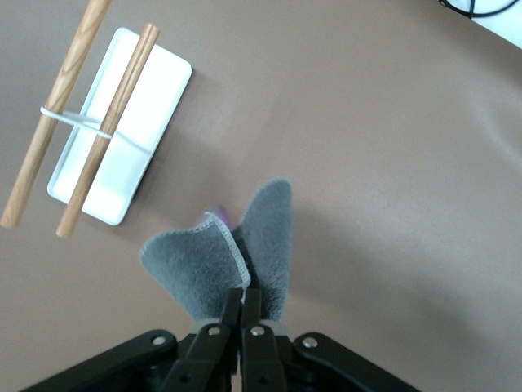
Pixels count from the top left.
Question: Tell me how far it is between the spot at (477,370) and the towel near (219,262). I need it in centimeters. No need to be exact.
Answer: Roughly 53 centimeters in a straight line.

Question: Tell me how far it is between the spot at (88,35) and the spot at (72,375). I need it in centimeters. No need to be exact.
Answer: Roughly 30 centimeters in a straight line.

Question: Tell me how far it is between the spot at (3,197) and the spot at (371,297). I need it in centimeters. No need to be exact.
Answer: Roughly 54 centimeters in a straight line.

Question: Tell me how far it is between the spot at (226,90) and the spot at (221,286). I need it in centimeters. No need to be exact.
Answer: Roughly 32 centimeters in a straight line.

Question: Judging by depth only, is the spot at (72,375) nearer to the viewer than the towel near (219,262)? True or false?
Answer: true

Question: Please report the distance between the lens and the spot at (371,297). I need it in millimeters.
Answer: Close to 466 millimeters.

